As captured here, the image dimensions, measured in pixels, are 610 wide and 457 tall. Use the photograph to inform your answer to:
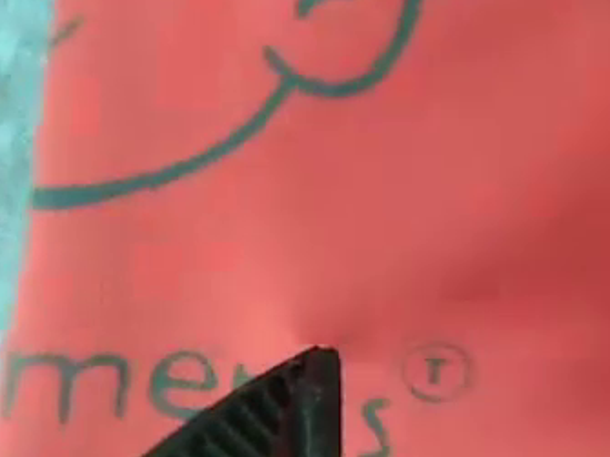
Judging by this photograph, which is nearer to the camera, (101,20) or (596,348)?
(596,348)

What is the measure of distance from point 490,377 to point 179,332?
5.6 centimetres

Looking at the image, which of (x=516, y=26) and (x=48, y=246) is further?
(x=48, y=246)

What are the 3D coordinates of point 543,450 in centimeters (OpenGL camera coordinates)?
(3.8, -3.6, -12.9)

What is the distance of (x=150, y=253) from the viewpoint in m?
0.149

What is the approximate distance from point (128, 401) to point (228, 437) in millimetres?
50

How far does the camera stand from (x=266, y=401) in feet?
0.386

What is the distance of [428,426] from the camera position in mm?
135

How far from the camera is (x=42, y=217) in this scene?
0.528ft

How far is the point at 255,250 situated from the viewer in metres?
0.141

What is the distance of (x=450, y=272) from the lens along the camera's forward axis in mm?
128

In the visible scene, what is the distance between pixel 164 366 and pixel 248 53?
0.058 metres

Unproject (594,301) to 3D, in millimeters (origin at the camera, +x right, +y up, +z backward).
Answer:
(44, -11, -122)

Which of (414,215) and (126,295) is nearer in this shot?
(414,215)

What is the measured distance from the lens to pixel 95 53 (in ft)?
0.509

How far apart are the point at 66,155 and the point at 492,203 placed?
81mm

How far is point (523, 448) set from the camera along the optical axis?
13.0 centimetres

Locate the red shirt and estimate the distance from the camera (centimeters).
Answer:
[565,170], 11.9 centimeters
